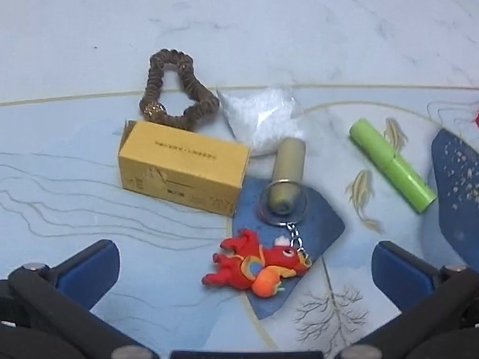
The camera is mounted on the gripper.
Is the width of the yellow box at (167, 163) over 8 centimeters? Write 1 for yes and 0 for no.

0

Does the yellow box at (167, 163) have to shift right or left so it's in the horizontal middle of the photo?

Right

